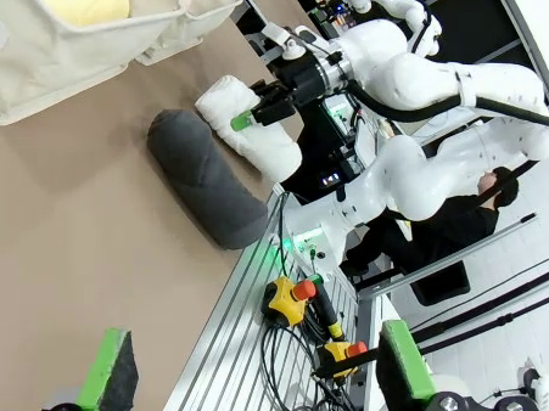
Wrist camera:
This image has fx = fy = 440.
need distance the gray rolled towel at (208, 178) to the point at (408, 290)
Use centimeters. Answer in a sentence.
It's about 298.1 centimetres.
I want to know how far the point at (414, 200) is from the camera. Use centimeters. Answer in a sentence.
Its depth is about 95.3 centimetres.
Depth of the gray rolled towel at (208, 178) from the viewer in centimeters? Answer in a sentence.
It's 55.4 centimetres away.
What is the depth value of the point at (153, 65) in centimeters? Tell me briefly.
Around 67.8 centimetres.
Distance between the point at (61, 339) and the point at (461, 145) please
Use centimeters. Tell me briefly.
roughly 84.1 centimetres
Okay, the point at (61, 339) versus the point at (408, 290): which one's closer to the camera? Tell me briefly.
The point at (61, 339).
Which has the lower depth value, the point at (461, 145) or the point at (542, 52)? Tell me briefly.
Should be the point at (461, 145).
